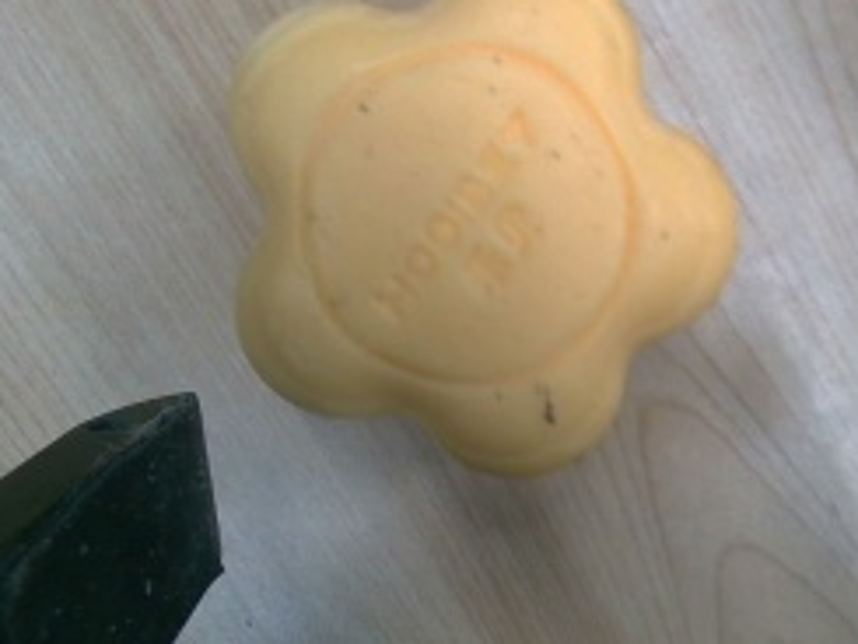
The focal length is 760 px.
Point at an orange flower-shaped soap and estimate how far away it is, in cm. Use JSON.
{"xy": [481, 215], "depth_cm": 8.0}
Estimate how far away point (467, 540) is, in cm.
12.7
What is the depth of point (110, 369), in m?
0.122
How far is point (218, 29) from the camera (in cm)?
11.2
